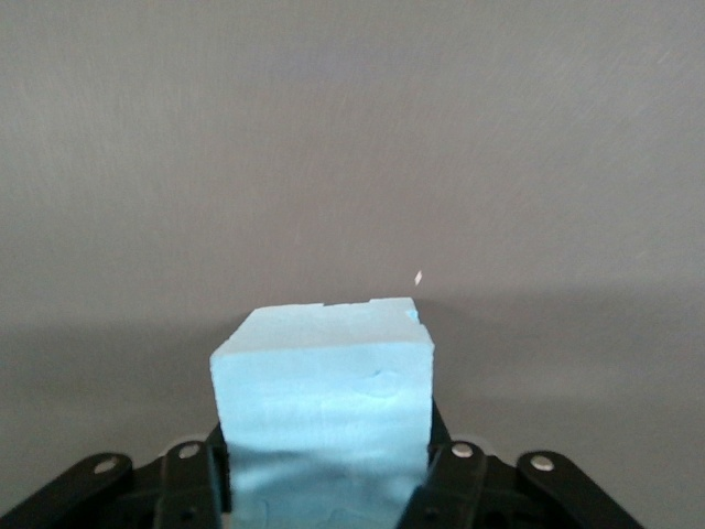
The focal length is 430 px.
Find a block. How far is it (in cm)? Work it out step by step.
Location: (322, 386)
Edge pixels: (218, 413), (431, 413)
Size in pixels = 431 - 218 = 213 px
Physical size: about 5.5 cm
Depth = focal length * physical size / size in pixels = 430 * 5.5 / 213 = 11.1 cm
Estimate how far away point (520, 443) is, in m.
0.195
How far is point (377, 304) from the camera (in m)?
0.174
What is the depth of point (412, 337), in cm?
11.2
